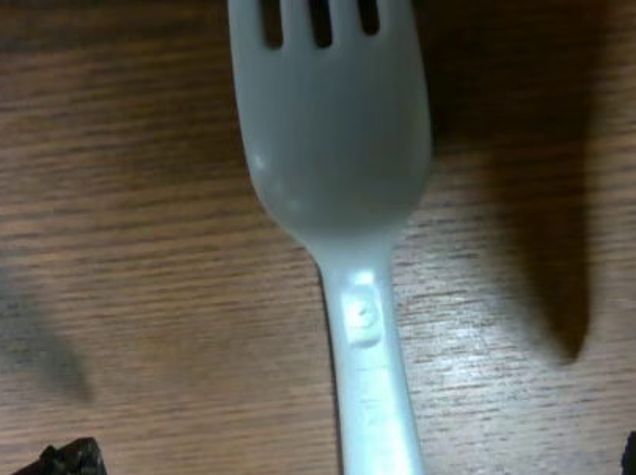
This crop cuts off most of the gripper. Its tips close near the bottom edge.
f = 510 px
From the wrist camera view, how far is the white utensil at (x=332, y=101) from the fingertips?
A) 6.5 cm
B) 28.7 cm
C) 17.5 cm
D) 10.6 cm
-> A
